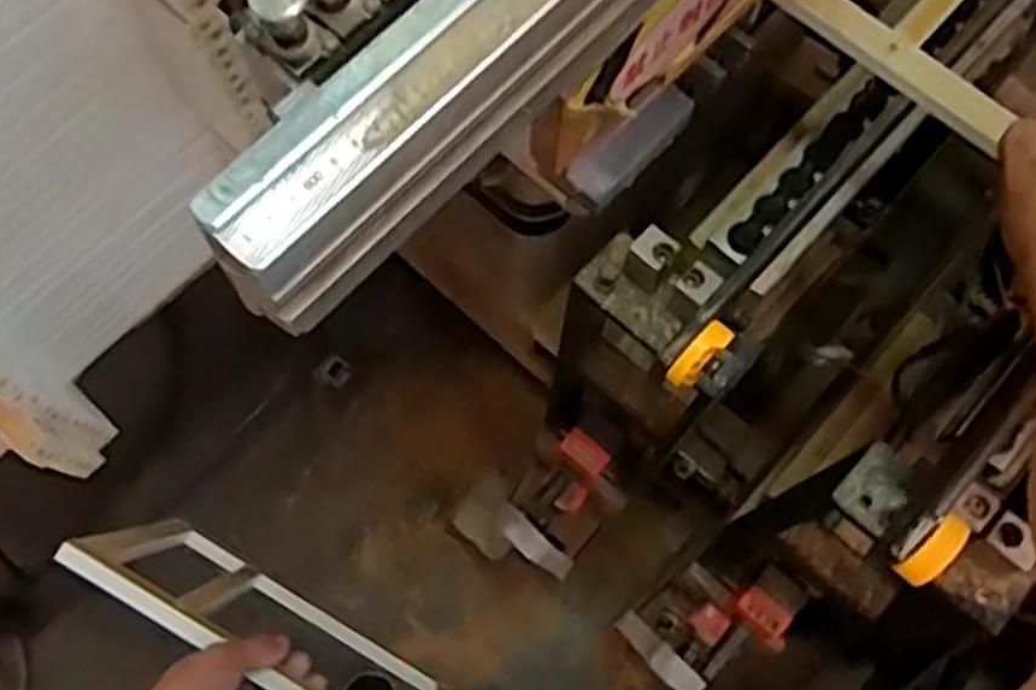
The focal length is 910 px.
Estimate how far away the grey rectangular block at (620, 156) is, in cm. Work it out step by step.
Opposite edges: (574, 198), (682, 90)
True size ≈ 9.8 cm
Size in pixels = sqrt((682 - 574)^2 + (198 - 90)^2) = 153 px
Distance = focal length * true size / size in pixels = 910 * 9.8 / 153 = 58.3 cm
